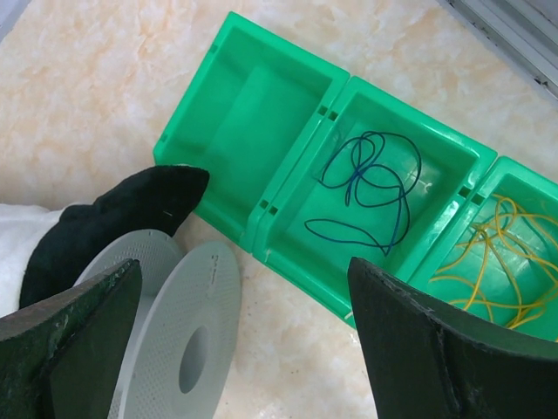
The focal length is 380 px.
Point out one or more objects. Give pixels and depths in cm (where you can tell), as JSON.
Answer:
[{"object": "green tray", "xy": [250, 96], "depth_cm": 39.8}, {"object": "spool", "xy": [185, 323], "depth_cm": 27.5}, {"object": "cable", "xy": [368, 188]}]

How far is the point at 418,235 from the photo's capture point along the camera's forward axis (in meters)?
0.305

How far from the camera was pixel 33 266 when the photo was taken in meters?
0.280

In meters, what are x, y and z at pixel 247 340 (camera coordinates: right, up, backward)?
(-0.035, -0.142, -0.405)

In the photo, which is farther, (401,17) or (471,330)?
(401,17)

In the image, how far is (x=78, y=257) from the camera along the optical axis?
284mm

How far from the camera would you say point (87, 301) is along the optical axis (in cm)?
9.6

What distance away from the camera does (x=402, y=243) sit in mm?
350

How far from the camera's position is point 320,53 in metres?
0.382

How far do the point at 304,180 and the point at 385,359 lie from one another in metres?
0.222

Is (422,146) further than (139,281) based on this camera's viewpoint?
Yes

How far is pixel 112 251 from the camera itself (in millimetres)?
271

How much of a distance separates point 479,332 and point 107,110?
0.464m

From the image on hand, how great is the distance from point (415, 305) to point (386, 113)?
0.771ft

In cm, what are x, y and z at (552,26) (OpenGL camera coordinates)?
(24.5, 16.4, -35.3)

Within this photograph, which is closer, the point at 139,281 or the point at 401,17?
the point at 139,281

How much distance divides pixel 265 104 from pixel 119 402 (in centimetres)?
29.8

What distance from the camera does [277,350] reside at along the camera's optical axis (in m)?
0.397
